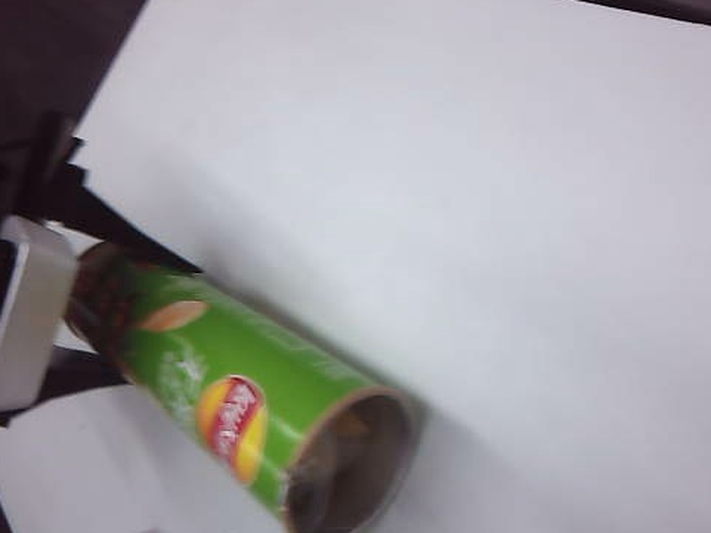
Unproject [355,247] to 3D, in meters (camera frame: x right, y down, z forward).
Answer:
(0.000, -0.010, 0.346)

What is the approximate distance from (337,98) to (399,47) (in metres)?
0.045

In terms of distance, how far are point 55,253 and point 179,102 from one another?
0.856 feet

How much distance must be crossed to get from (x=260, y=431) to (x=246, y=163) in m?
0.221

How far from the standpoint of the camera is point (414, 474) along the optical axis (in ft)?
0.934

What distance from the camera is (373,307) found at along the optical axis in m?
0.327

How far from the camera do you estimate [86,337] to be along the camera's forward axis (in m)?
0.348

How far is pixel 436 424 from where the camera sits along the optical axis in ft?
0.940

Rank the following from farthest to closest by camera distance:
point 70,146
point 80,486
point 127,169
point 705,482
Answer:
point 127,169
point 80,486
point 70,146
point 705,482

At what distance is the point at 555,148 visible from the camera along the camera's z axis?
298 mm

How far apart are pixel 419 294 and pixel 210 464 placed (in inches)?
5.82

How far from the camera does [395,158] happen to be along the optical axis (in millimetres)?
351

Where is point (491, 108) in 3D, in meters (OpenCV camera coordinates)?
(0.066, -0.076, 0.326)

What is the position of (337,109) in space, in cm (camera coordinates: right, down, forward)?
(-1.0, -9.0, 39.0)

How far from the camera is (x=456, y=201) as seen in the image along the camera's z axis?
320 millimetres

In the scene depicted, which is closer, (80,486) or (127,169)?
(80,486)

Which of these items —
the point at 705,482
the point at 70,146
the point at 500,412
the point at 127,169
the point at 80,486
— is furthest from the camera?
the point at 127,169

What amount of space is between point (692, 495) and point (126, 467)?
0.306 meters

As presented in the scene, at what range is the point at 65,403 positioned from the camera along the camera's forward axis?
17.94 inches

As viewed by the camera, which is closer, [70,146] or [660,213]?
[660,213]

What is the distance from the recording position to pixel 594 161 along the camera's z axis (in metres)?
0.286

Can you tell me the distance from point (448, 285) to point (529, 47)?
0.122 meters

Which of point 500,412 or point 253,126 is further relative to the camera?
point 253,126
